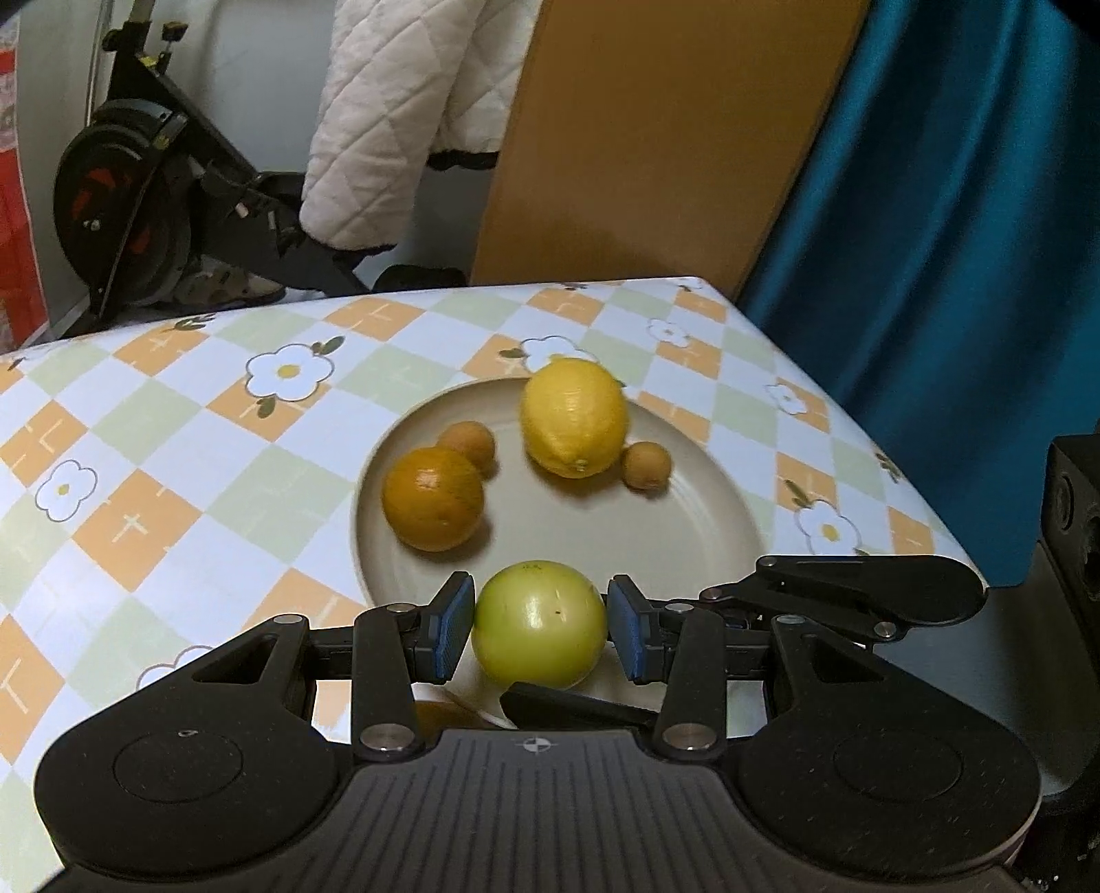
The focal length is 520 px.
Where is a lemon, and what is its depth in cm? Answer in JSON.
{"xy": [573, 416], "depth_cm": 23.8}
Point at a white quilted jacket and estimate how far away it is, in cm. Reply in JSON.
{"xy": [405, 117], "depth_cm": 51.5}
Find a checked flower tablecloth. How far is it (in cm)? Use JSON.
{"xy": [172, 441], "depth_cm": 22.7}
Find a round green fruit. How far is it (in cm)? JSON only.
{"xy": [541, 623], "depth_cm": 14.1}
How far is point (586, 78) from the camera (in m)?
0.40
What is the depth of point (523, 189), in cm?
49.5
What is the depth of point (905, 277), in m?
0.42
